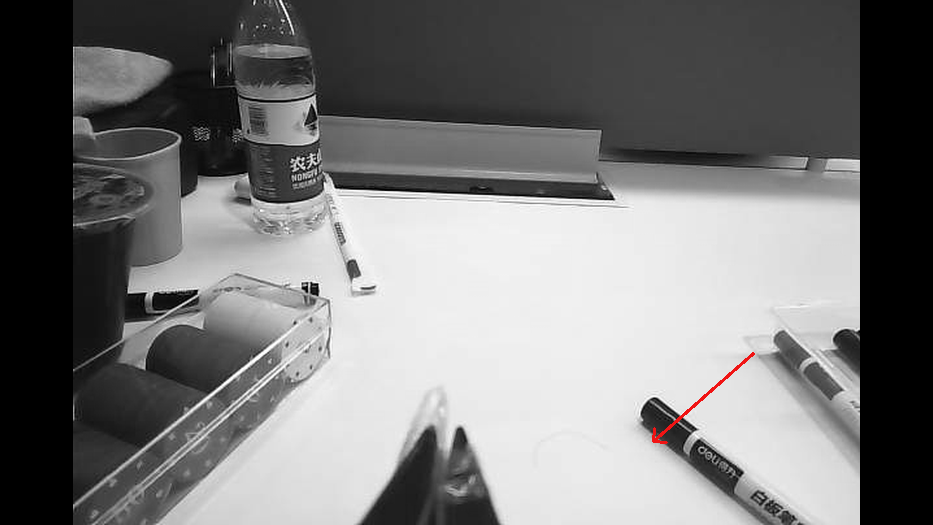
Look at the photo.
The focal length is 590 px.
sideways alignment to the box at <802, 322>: Right: 0.241 meters.
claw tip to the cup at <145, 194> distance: 0.301 meters.
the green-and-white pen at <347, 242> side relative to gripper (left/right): Left.
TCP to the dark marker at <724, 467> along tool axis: 0.140 meters.
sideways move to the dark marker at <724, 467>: Right: 0.123 meters.
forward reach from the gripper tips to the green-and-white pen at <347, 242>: 0.372 meters.
